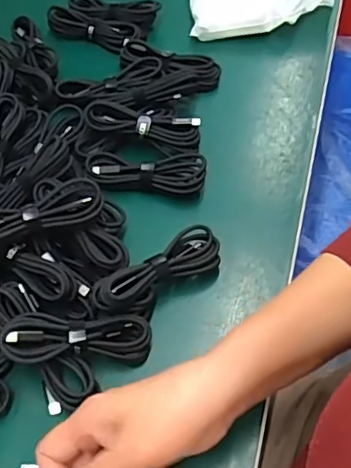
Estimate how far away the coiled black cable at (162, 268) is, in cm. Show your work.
Edges: (92, 303), (218, 240)
Actual span ≈ 11.1 cm
Apparent span = √((218 − 92)² + (303 − 240)²) = 141 px
Focal length ≈ 550 px
Distance from the camera = focal length × actual span / apparent span = 550 × 11.1 / 141 = 43.3 cm
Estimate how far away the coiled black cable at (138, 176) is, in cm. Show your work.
Edges: (87, 173), (206, 175)
Actual span ≈ 11.1 cm
Apparent span = √((206 − 87)² + (175 − 173)²) = 119 px
Distance from the camera = focal length × actual span / apparent span = 550 × 11.1 / 119 = 51.3 cm
